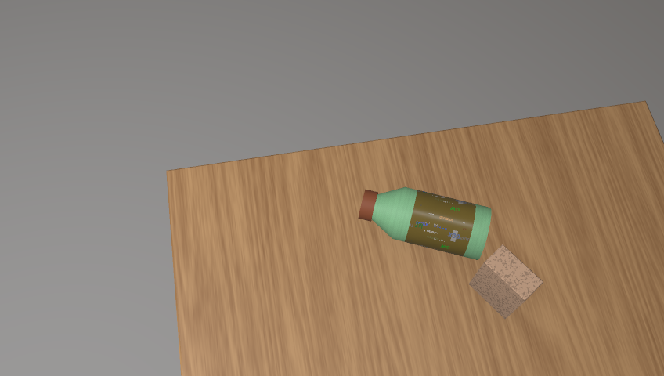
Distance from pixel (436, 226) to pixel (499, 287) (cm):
7.9
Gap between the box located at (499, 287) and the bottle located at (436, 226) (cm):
0.8
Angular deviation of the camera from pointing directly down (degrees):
24
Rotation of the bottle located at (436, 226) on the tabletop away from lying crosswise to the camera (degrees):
15
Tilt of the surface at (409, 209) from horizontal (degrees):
11
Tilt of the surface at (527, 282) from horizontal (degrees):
0
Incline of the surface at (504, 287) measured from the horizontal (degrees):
89
